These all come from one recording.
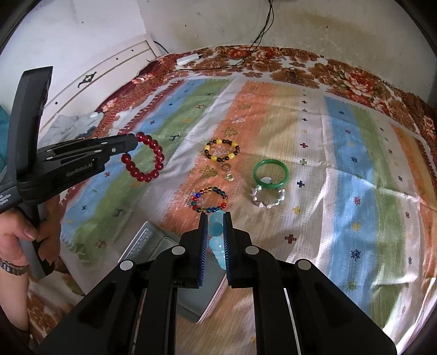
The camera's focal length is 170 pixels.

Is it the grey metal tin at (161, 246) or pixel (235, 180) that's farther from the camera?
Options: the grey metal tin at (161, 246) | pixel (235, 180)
pixel (235, 180)
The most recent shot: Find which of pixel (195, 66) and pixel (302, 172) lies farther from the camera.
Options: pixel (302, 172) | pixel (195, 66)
pixel (195, 66)
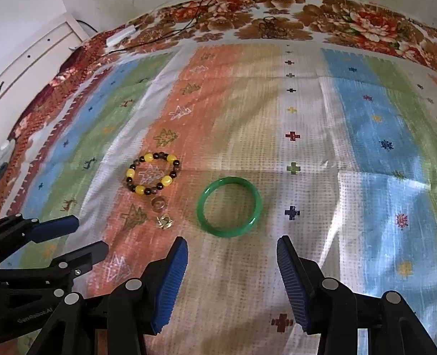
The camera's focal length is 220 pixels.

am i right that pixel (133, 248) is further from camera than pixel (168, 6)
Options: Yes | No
No
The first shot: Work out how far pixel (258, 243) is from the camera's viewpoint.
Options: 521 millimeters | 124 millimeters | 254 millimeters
254 millimeters
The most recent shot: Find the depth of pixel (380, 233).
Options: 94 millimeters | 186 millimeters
186 millimeters
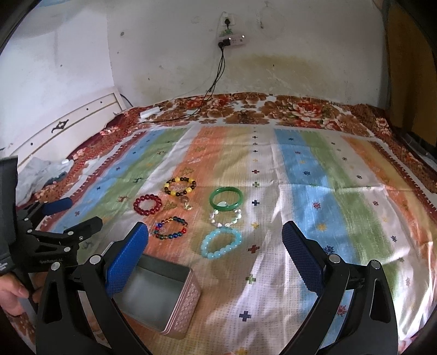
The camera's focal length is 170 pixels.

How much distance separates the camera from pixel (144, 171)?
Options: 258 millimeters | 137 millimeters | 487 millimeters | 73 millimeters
487 millimeters
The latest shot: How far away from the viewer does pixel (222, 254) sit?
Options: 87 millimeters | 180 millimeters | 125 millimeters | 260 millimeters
260 millimeters
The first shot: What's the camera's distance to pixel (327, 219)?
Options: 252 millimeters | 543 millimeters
252 millimeters
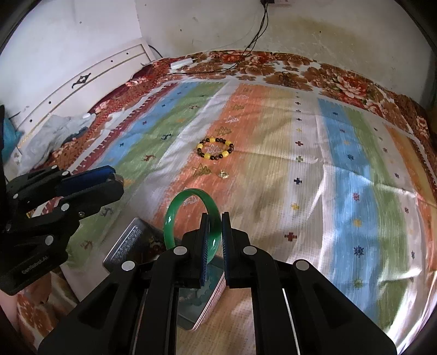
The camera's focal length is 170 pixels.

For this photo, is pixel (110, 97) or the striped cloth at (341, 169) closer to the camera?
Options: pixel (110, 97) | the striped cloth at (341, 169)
the striped cloth at (341, 169)
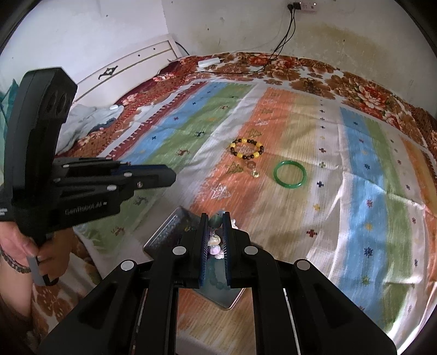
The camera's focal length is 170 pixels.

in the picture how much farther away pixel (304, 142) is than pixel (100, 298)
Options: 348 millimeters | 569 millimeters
348 millimeters
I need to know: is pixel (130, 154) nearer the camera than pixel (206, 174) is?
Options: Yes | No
No
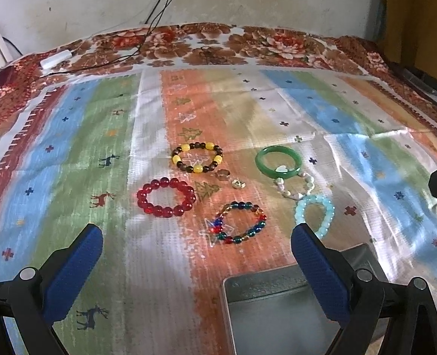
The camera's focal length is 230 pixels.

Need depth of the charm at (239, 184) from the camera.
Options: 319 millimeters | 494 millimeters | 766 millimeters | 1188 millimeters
319 millimeters
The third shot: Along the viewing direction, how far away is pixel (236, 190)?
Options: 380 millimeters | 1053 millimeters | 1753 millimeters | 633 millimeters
380 millimeters
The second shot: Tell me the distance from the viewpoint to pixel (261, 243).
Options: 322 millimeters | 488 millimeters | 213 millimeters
213 millimeters
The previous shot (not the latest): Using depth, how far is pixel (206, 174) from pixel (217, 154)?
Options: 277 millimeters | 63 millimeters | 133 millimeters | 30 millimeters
63 millimeters
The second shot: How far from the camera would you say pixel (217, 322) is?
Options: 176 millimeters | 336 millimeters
176 millimeters
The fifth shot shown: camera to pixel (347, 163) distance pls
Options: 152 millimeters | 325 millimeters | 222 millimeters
325 millimeters
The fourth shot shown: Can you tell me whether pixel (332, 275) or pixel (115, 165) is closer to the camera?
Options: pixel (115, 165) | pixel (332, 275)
pixel (332, 275)
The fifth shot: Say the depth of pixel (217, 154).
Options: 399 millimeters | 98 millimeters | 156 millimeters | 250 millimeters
399 millimeters
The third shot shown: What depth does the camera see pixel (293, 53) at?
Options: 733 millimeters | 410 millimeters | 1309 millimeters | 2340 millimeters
733 millimeters
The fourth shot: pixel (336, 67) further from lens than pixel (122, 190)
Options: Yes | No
Yes
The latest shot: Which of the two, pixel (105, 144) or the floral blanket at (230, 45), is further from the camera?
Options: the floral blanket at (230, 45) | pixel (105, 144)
the floral blanket at (230, 45)
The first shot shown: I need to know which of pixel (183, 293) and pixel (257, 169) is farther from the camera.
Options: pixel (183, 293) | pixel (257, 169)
pixel (257, 169)
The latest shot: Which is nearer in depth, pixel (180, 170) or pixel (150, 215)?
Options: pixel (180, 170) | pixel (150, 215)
pixel (150, 215)
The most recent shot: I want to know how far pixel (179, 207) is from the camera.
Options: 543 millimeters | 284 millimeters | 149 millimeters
284 millimeters
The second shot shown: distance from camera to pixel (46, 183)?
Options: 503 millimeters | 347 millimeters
347 millimeters
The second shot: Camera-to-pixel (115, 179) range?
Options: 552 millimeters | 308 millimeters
308 millimeters
